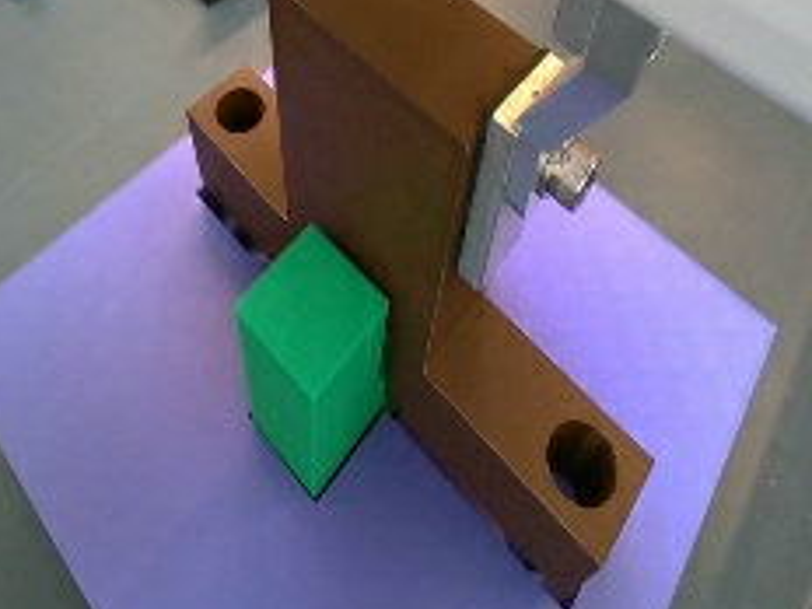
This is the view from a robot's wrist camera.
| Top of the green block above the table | 4.2 inches |
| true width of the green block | 2.2 inches |
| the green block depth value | 5.7 inches |
